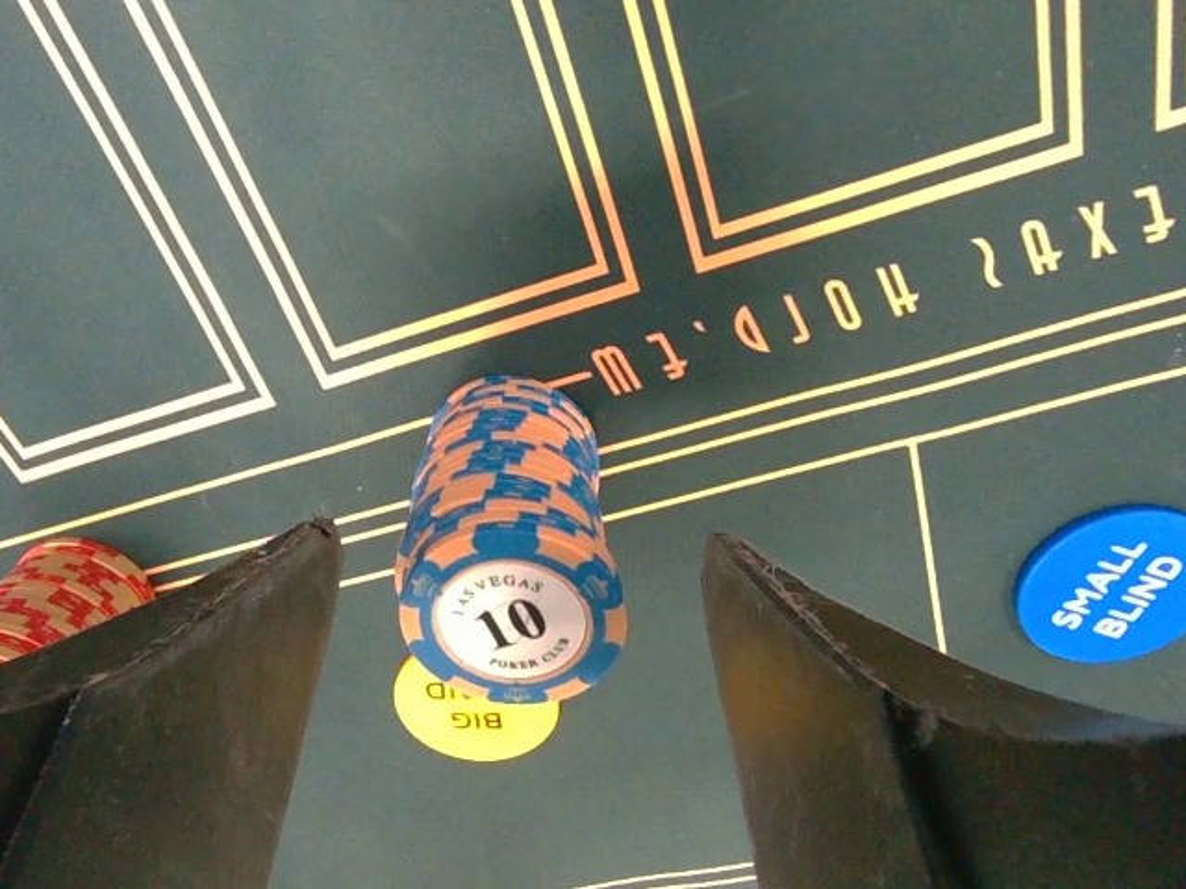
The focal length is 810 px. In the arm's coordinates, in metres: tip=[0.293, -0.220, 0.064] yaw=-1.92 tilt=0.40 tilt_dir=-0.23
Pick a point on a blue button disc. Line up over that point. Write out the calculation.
Blue button disc: pixel (1123, 575)
Going straight down, the gripper lands at: (516, 545)
Error right in the picture ≈ 0.150 m
Error up in the picture ≈ -0.037 m
Picture right, in the arm's axes = (cos(yaw), sin(yaw)) = (cos(-1.92), sin(-1.92)) = (-0.342, -0.940)
Picture up, in the arm's axes = (-sin(yaw), cos(yaw)) = (0.940, -0.342)
Move = error right * picture right + error up * picture up = 0.150 * (-0.342, -0.940) + (-0.037) * (0.940, -0.342) = (-0.086, -0.128) m
Target = tip + move = (0.293, -0.220) + (-0.086, -0.128) = (0.207, -0.348) m
Length of the move = sqrt((-0.086)^2 + (-0.128)^2) = 0.154 m
Already lined up (within 0.02 m)? 0.154 >= 0.02, so no
